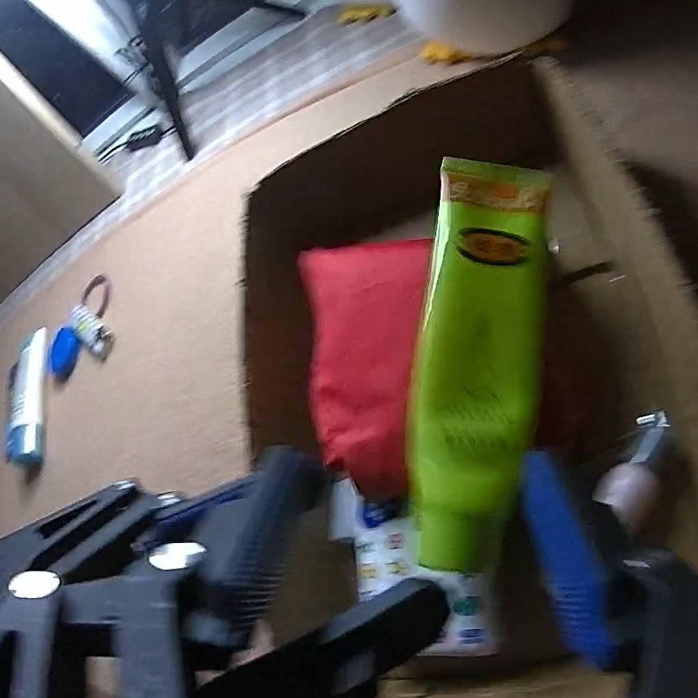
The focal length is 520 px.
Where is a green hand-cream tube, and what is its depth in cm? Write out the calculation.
Pixel: (481, 335)
Opposite edges: (416, 360), (539, 376)
Span in the image = √((539 − 416)² + (376 − 360)²) = 124 px
Real span ≈ 4.0 cm
Distance from the camera = focal length × real span / span in the image = 520 × 4.0 / 124 = 16.8 cm
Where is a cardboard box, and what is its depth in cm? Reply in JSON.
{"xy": [629, 327], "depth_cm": 21.2}
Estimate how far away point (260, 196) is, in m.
0.263
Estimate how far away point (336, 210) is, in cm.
28.7
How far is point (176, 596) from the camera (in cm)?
6.4
